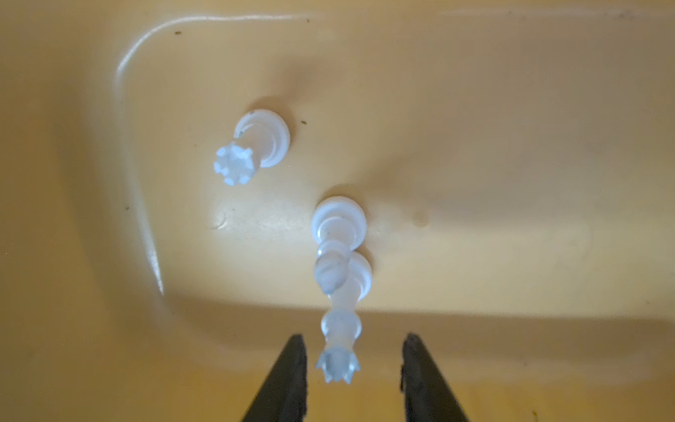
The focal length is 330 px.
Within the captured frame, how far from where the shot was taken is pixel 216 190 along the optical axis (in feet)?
0.40

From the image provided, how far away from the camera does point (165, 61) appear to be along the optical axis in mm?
103

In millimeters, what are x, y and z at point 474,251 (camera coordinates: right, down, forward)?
(51, 13, 125)

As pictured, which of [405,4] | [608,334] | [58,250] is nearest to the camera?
[405,4]

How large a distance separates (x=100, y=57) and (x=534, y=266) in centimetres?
16.1

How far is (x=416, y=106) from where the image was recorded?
0.10 m

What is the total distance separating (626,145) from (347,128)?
9.0cm

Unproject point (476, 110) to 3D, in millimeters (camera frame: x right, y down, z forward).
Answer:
(44, -30, 101)

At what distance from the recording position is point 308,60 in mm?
99

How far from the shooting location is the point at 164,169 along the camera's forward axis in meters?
0.12

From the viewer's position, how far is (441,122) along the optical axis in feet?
0.34

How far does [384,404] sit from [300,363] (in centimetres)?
7.2

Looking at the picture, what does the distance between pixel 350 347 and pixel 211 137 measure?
0.253 ft

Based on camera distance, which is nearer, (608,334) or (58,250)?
(58,250)

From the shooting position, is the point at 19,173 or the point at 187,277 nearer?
the point at 19,173

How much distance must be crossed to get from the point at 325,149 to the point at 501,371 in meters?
0.12

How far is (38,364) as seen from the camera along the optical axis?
0.11 meters

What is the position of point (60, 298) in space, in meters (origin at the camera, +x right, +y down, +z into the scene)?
(-0.086, 0.024, 0.112)

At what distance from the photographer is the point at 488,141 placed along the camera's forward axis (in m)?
0.10

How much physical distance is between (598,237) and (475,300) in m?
0.05

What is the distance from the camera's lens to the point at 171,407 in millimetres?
139

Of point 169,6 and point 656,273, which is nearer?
point 169,6

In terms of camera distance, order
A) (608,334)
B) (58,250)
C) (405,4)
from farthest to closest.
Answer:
(608,334) → (58,250) → (405,4)
